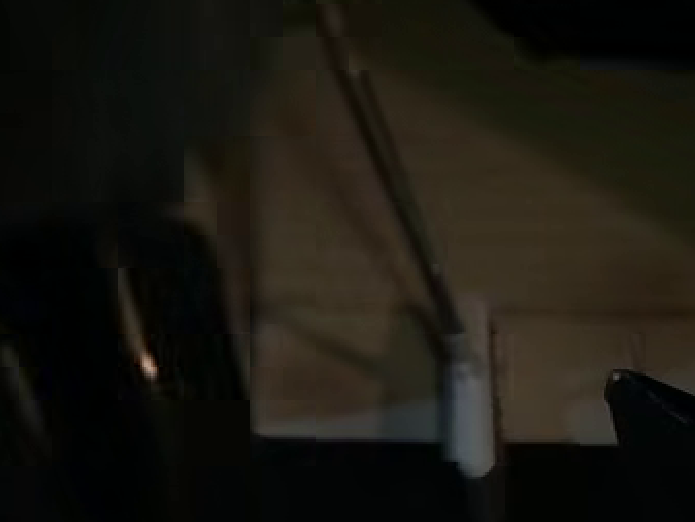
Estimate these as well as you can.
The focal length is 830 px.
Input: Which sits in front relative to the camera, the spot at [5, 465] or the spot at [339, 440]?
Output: the spot at [5, 465]
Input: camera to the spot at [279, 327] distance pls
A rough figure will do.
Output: 89 centimeters
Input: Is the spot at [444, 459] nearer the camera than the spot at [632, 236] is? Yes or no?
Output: yes
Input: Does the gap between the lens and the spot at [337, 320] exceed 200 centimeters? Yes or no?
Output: no
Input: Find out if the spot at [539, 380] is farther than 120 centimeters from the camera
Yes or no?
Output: no
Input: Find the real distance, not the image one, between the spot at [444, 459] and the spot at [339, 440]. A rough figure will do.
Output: 10 centimeters
